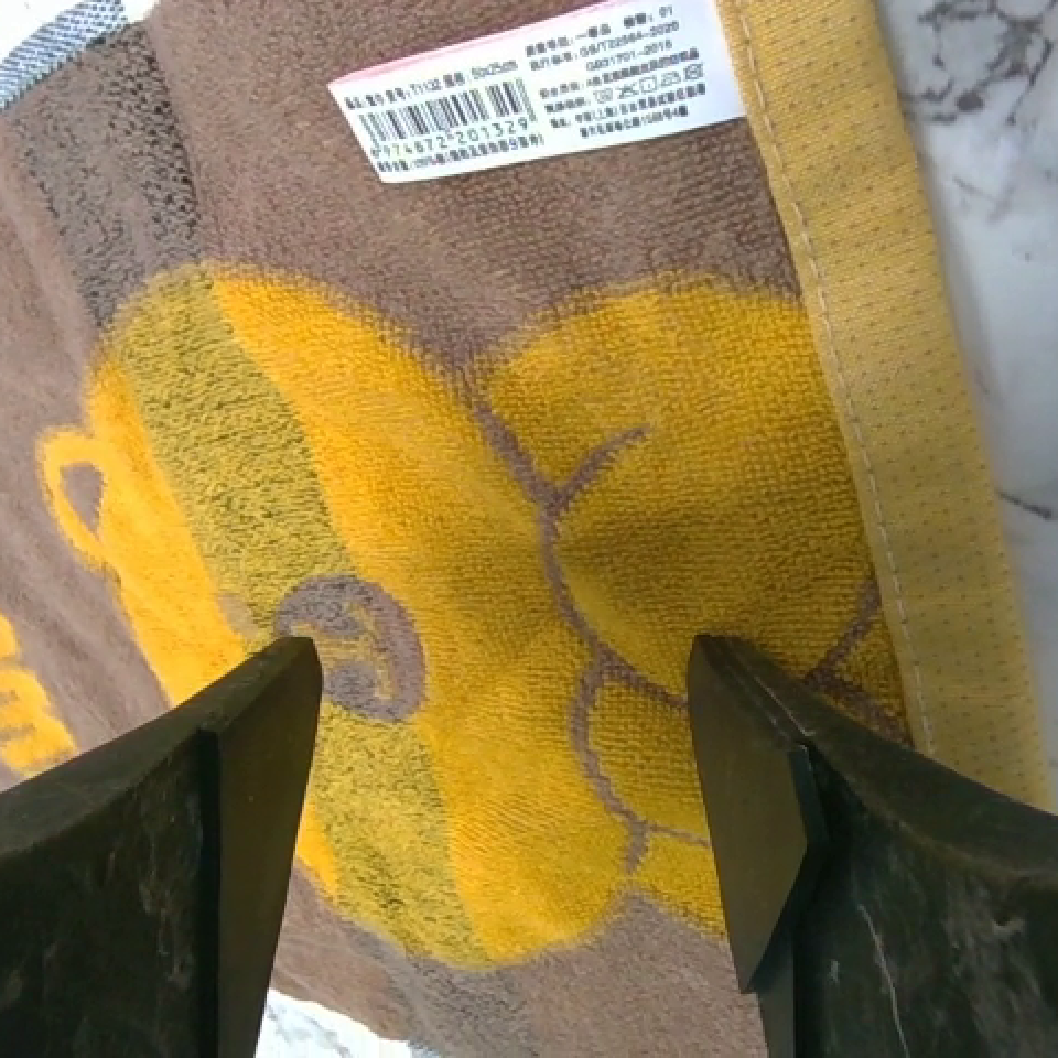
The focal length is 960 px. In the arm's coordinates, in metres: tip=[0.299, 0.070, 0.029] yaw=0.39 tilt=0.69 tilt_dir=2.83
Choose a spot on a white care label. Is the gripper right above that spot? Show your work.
White care label: pixel (611, 76)
Where the gripper would land: (562, 608)
Gap right in the image: about 0.008 m
Gap up in the image: about 0.081 m
Image right, in the arm's axes = (cos(yaw), sin(yaw)) = (cos(0.39), sin(0.39)) = (0.925, 0.380)
Image up, in the arm's axes = (-sin(yaw), cos(yaw)) = (-0.380, 0.925)
Move = gap right * image right + gap up * image up = 0.008 * (0.925, 0.380) + 0.081 * (-0.380, 0.925) = (-0.023, 0.078) m
Target = tip + move = (0.299, 0.070) + (-0.023, 0.078) = (0.276, 0.148) m
Length of the move = sqrt((-0.023)^2 + 0.078^2) = 0.081 m
Lined up (within 0.02 m)? 0.081 >= 0.02, so no
